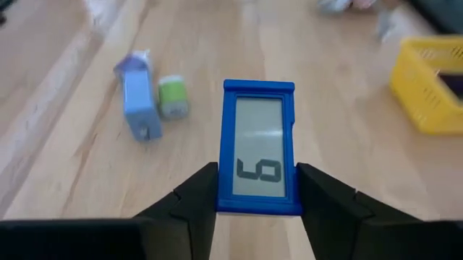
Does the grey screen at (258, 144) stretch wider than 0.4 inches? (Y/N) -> Y
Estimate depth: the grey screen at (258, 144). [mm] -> 104 millimeters
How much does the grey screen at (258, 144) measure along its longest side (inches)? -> 1.8 inches
